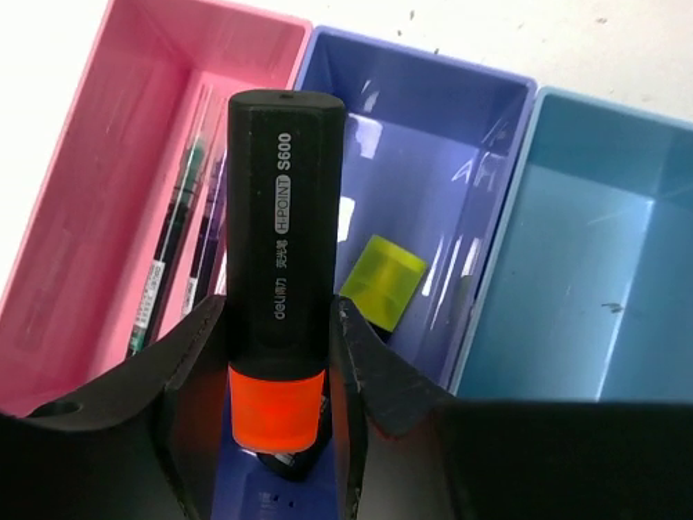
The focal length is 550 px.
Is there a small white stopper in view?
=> no
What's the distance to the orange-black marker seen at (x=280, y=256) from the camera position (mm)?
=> Approximately 127 mm.
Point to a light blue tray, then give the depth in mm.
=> (x=613, y=270), 234 mm
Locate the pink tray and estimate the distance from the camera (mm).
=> (x=103, y=213), 217 mm
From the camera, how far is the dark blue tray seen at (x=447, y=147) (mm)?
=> It's about 240 mm away.
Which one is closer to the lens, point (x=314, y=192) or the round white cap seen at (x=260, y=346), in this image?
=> I can't find the round white cap in this picture.
